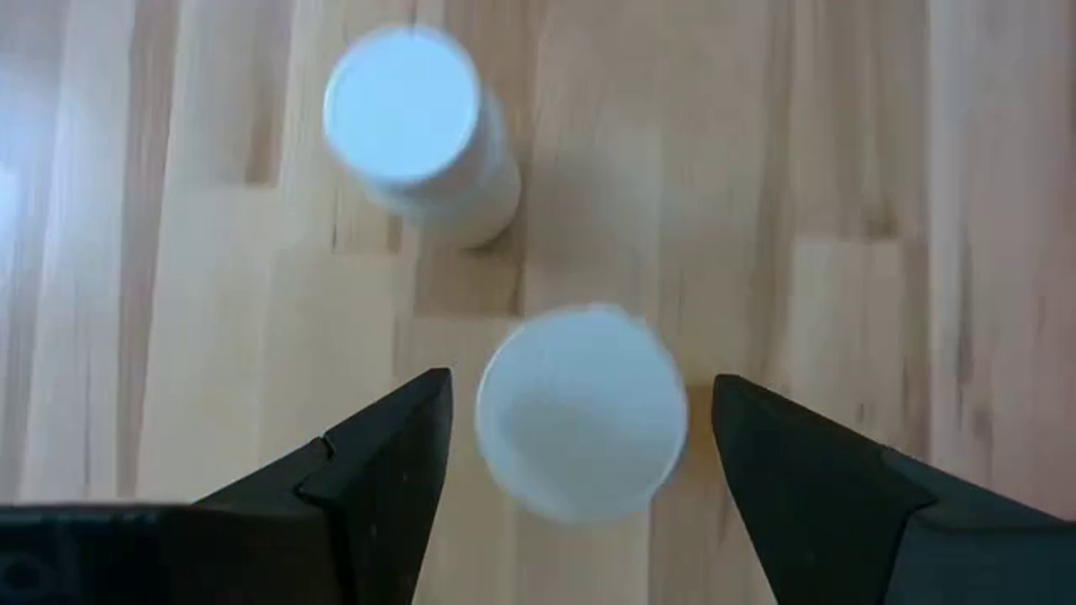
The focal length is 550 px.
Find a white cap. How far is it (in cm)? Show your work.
Pixel: (406, 84)
Endpoints: (345, 162), (461, 47)
Size in the image = sqrt((461 - 345)^2 + (162 - 47)^2) = 163 px
Actual size ≈ 3.6 cm
Distance from the camera = focal length * actual size / size in the image = 550 * 3.6 / 163 = 12.1 cm
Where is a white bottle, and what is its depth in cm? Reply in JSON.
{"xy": [416, 135], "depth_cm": 11.7}
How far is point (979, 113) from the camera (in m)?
0.18
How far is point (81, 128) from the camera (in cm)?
20.0
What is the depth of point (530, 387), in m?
0.12
